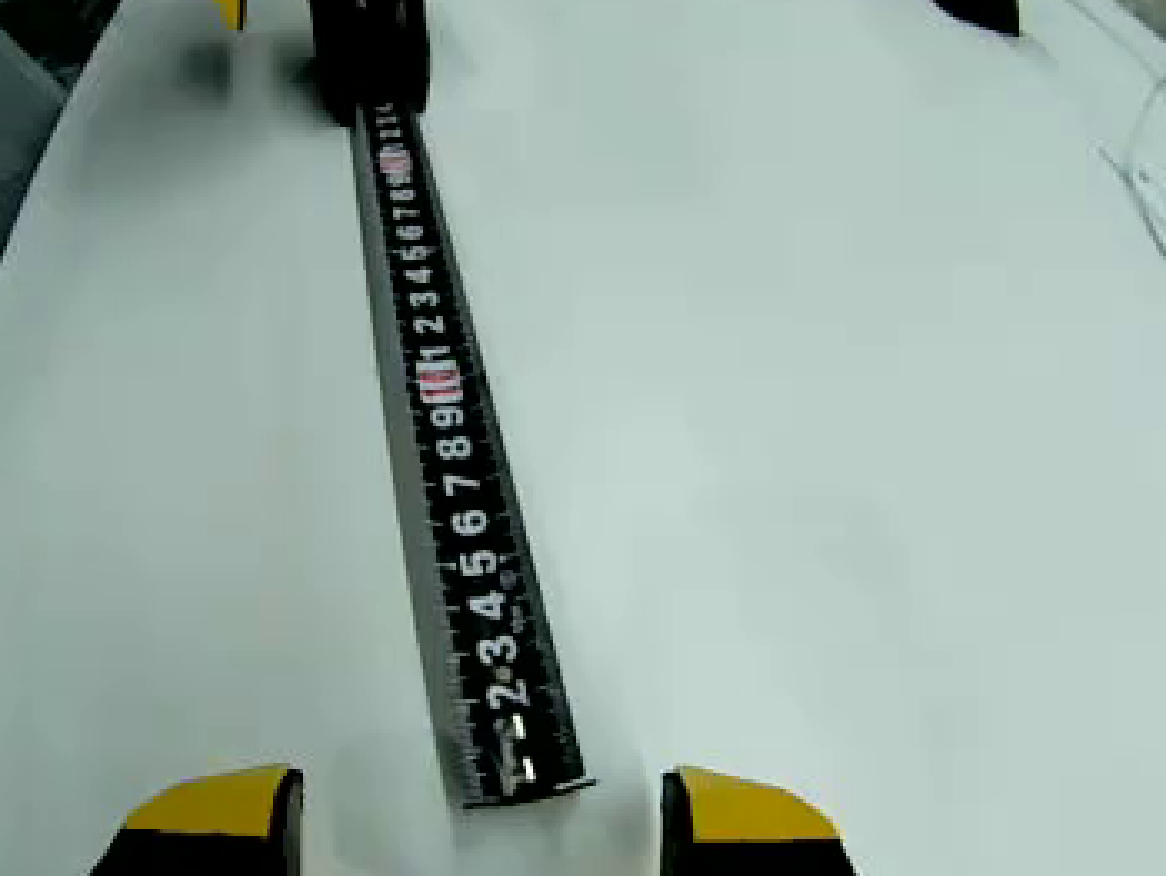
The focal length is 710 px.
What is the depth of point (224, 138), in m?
0.27
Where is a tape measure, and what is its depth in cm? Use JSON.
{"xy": [508, 727], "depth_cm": 13.3}
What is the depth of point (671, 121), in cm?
25.9
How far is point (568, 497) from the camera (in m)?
0.17
